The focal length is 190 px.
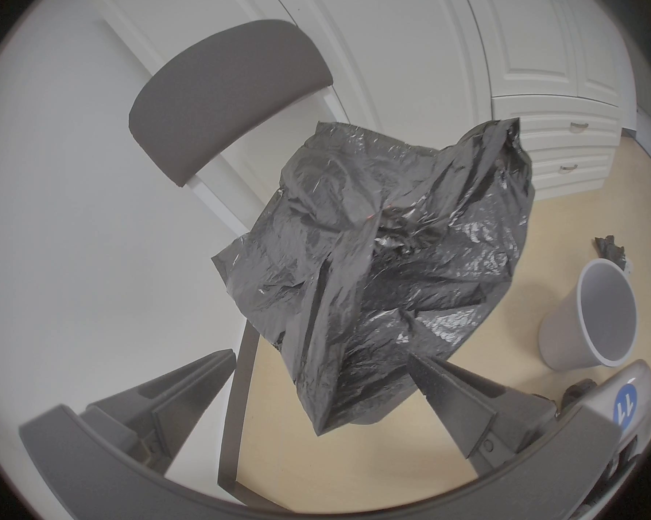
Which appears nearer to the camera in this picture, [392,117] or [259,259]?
[259,259]

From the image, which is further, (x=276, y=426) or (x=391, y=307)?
(x=276, y=426)

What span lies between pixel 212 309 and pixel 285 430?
19.93 inches

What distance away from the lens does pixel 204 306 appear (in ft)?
1.927

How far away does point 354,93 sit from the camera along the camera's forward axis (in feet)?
1.204

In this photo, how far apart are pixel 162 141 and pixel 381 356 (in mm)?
411

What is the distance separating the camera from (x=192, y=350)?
498mm

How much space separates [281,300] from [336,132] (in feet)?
1.124

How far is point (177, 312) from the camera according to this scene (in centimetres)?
48.4

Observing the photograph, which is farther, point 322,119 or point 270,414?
point 270,414

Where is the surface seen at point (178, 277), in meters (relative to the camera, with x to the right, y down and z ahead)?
(-0.444, 0.053, 0.480)

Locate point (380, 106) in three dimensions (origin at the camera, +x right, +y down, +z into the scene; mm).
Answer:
(142, -388, 386)

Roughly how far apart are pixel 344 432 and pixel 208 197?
0.693m

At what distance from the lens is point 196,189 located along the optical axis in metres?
0.285

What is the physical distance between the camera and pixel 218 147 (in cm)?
26.6

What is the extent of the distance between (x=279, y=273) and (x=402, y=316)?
0.143 m

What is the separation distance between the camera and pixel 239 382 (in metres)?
0.627

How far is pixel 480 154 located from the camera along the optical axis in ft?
0.466

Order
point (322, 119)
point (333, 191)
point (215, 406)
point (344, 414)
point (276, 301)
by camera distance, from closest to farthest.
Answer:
point (344, 414) < point (276, 301) < point (333, 191) < point (322, 119) < point (215, 406)

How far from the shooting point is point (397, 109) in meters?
0.386

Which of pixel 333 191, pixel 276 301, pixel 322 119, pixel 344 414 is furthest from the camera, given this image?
pixel 322 119

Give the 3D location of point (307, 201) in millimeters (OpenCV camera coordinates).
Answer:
(-24, -78, 244)

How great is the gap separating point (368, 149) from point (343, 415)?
1.215 ft
